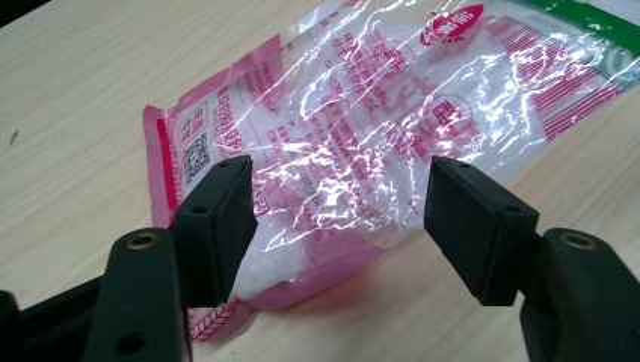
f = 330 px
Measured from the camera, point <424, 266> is 14.5 cm away.
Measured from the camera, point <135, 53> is 28.4 cm away.
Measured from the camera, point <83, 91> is 27.0 cm away.
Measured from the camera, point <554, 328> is 6.4 cm away.
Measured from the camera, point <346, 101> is 14.8 cm away.
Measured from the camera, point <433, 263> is 14.5 cm away.
